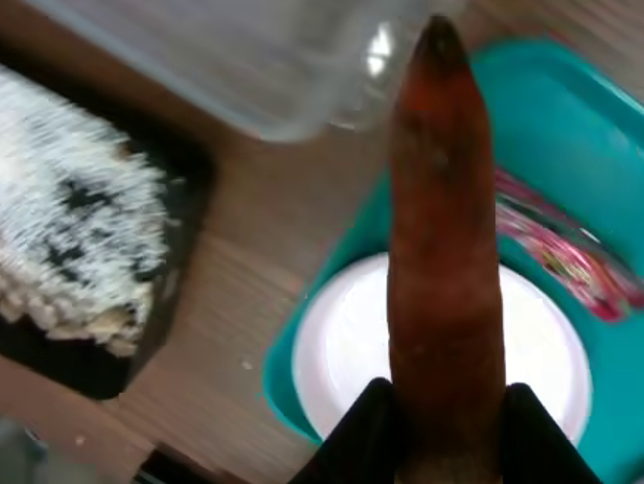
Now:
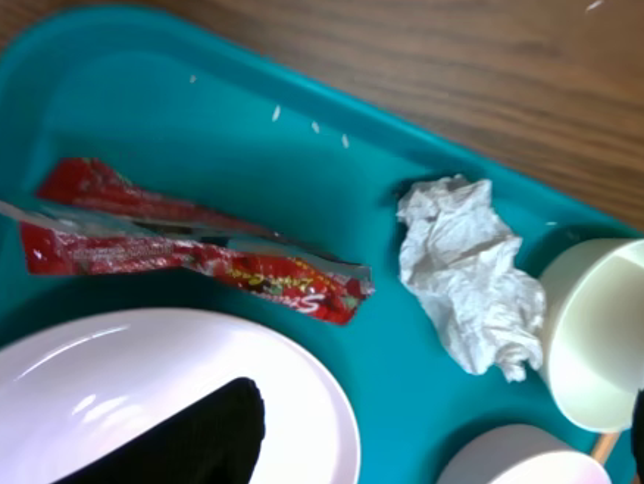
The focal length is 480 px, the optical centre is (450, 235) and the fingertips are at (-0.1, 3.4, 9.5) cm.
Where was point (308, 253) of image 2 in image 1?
[613, 259]
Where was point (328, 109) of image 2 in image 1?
out of view
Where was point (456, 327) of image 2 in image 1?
out of view
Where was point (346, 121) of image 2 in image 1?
out of view
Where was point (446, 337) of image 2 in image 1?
out of view
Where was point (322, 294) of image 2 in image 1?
[603, 292]
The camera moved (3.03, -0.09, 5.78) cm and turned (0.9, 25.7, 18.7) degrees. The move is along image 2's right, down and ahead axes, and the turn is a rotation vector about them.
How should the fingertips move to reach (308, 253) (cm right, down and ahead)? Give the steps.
Match in image 1: (613, 259)
Lens distortion: small
With the camera's turn undone = (613, 259) rotated by (-0.9, -25.7, -18.7) degrees = (396, 249)
Shift in x = 396 − 308 = 88 px
Pixels from centre = 396 − 450 = -54 px
Depth = (focal length × move right − pixels from centre × move ahead) / shift = (480 × 3.03 − (-54) × 5.78) / 88 = (1454.4 − (-312.12)) / 88 = 1766.52 / 88 = 20.1 cm
Right of the camera = (x − centre x) × depth / focal length = (308 − 450) × 20.1 / 480 = -5.9 cm
Down from the camera = (y − centre y) × depth / focal length = (253 − 235) × 20.1 / 480 = 0.8 cm
Offset = (right, down, depth) − fingertips = (-5.9, 0.8, 20.1) − (-0.1, 3.4, 9.5) = (-5.8, -2.6, 10.6) cm
Is that point where the fingertips would close? no
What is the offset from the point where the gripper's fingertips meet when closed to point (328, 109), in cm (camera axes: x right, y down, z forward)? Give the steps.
Match in image 1: out of view, so can't triangulate
Depth by eye ≈ 21.6 cm
Right of the camera = (x − centre x) × depth / focal length = (328 − 450) × 21.6 / 480 = -5.5 cm
Down from the camera = (y − centre y) × depth / focal length = (109 − 235) × 21.6 / 480 = -5.7 cm
Offset = (right, down, depth) − fingertips = (-5.5, -5.7, 21.6) − (-0.1, 3.4, 9.5) = (-5.4, -9.1, 12.1) cm
Is that point where the fingertips would close? no
